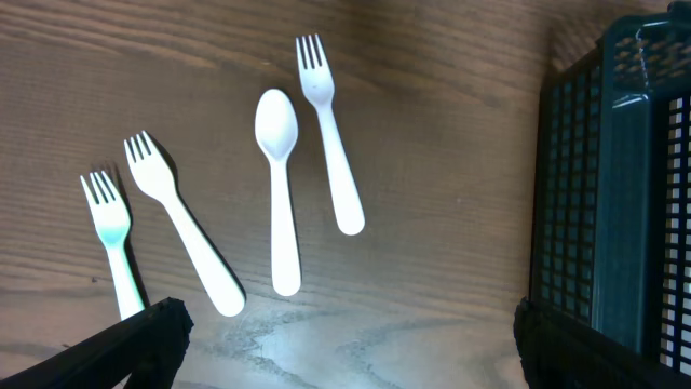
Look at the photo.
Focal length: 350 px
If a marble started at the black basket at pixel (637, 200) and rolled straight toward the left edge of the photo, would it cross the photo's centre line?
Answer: Yes
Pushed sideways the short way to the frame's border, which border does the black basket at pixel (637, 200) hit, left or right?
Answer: Right
